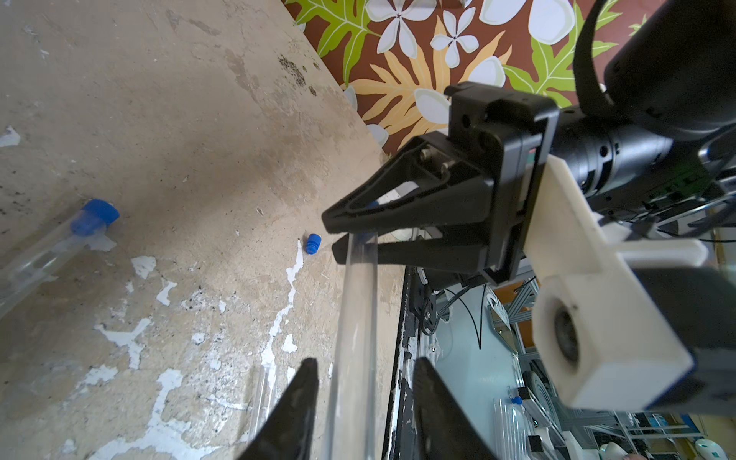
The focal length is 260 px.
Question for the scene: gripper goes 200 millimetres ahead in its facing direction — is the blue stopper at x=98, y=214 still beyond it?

No.

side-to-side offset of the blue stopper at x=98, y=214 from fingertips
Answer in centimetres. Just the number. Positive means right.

-16.6

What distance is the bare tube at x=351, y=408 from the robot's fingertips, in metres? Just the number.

0.013

